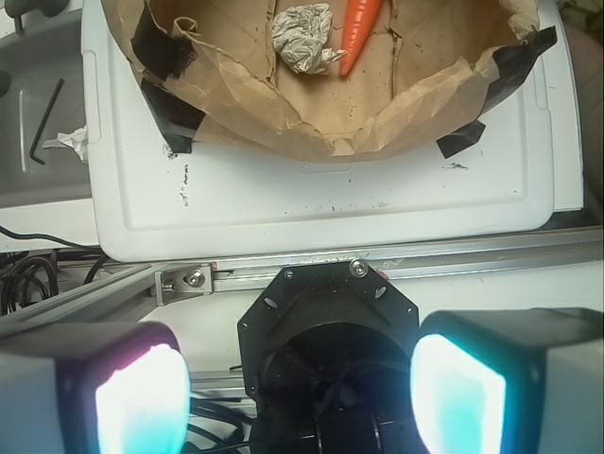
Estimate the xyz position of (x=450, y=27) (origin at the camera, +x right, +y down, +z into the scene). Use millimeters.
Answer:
(147, -184, 266)

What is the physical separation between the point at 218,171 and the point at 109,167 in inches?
3.68

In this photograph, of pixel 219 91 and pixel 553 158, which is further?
pixel 553 158

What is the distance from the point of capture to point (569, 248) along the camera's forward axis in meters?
0.28

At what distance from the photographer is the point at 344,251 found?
0.869 feet

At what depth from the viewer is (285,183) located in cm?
26.4

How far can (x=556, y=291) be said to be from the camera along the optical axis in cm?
27.5

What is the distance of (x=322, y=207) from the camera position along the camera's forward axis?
26.5 centimetres

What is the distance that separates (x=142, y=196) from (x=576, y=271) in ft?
1.33

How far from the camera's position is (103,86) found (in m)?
0.26

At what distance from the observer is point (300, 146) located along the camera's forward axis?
17.2 centimetres

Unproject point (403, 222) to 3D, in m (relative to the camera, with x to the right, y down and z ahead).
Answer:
(0.099, -0.007, 0.267)

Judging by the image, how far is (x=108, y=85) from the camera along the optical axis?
25.9cm

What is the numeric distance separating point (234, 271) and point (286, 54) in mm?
178

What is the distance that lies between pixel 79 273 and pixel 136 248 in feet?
0.22

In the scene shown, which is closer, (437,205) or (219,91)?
(219,91)

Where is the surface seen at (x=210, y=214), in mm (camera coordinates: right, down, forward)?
(-65, -14, 261)

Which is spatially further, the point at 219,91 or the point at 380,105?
the point at 380,105

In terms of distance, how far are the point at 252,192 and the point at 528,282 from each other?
26.4cm

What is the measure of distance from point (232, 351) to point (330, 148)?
18.4 centimetres

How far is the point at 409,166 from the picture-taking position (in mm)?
269
